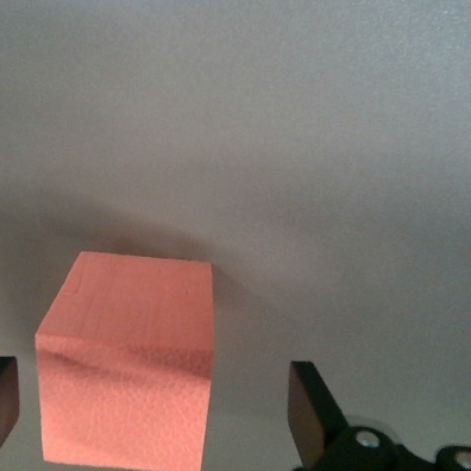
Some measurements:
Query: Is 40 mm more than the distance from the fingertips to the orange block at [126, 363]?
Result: yes
